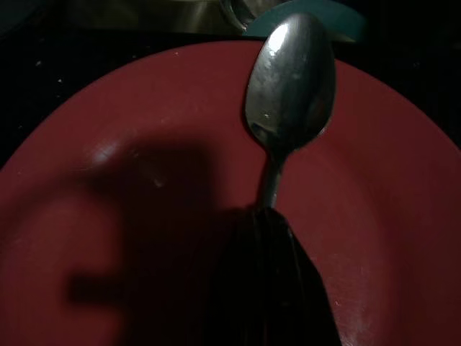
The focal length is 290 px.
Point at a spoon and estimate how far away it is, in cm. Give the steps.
Position in the image: (292, 86)
Opposite edges: (279, 179), (300, 14)
Span in the image = √((300 - 279)² + (179 - 14)²) = 166 px
Real span ≈ 6.8 cm
Depth = focal length · real span / span in the image = 290 · 6.8 / 166 = 11.9 cm
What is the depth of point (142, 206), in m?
0.118
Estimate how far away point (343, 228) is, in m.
0.116
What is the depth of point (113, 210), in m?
0.118
